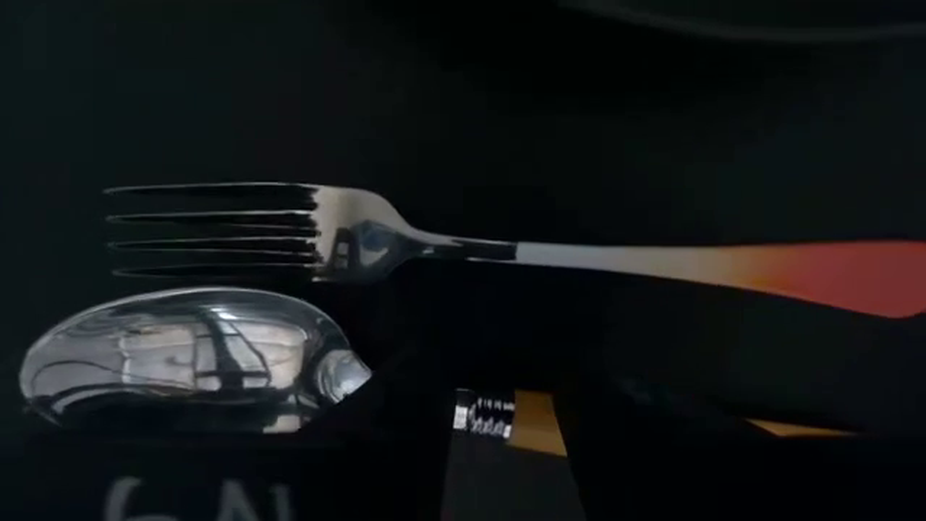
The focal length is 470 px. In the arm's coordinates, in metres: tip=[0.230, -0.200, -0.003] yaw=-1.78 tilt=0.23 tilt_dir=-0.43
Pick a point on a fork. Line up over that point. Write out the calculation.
Fork: pixel (433, 249)
Spot straight below the gripper: (507, 341)
Error right in the image ~ -0.017 m
Error up in the image ~ 0.022 m
Image right, in the arm's axes = (cos(yaw), sin(yaw)) = (cos(-1.78), sin(-1.78)) = (-0.208, -0.978)
Image up, in the arm's axes = (-sin(yaw), cos(yaw)) = (0.978, -0.208)
Move = error right * image right + error up * image up = -0.017 * (-0.208, -0.978) + 0.022 * (0.978, -0.208) = (0.025, 0.012) m
Target = tip + move = (0.230, -0.200) + (0.025, 0.012) = (0.255, -0.188) m
Length of the move = sqrt(0.025**2 + 0.012**2) = 0.028 m
Lined up before moving (within 0.02 m)? 0.028 >= 0.02, so no
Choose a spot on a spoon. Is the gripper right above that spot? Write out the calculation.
Spoon: pixel (183, 359)
Spot straight below the gripper: (507, 341)
Error right in the image ~ -0.075 m
Error up in the image ~ -0.003 m
Image right, in the arm's axes = (cos(yaw), sin(yaw)) = (cos(-1.78), sin(-1.78)) = (-0.208, -0.978)
Image up, in the arm's axes = (-sin(yaw), cos(yaw)) = (0.978, -0.208)
Move = error right * image right + error up * image up = -0.075 * (-0.208, -0.978) + (-0.003) * (0.978, -0.208) = (0.013, 0.074) m
Target = tip + move = (0.230, -0.200) + (0.013, 0.074) = (0.243, -0.126) m
Length of the move = sqrt(0.013**2 + 0.074**2) = 0.075 m
Lined up (within 0.02 m)? 0.075 >= 0.02, so no
